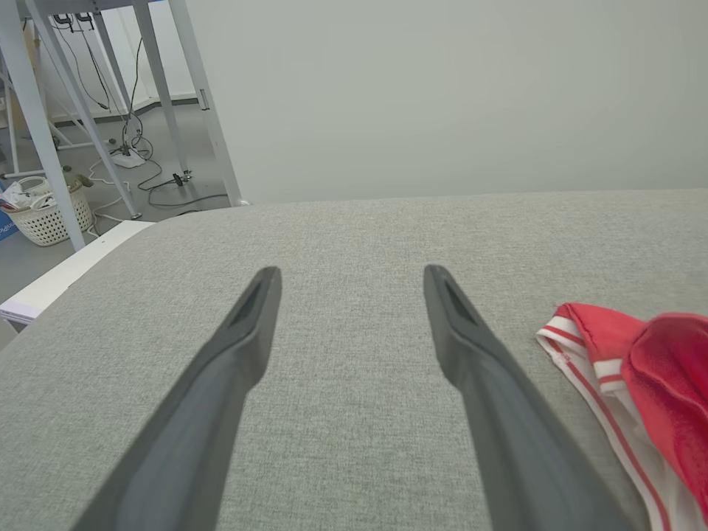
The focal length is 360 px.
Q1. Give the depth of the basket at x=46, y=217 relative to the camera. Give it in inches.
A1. 45.0 in

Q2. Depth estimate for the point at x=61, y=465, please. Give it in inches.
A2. 7.6 in

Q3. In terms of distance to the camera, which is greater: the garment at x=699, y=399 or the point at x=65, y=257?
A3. the point at x=65, y=257

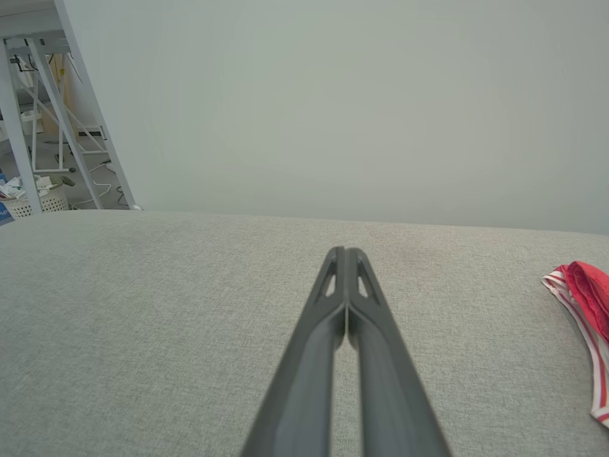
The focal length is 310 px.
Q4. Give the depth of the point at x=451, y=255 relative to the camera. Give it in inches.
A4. 14.3 in

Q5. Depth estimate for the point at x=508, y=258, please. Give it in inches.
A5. 13.8 in

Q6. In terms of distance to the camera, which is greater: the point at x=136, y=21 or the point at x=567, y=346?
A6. the point at x=136, y=21

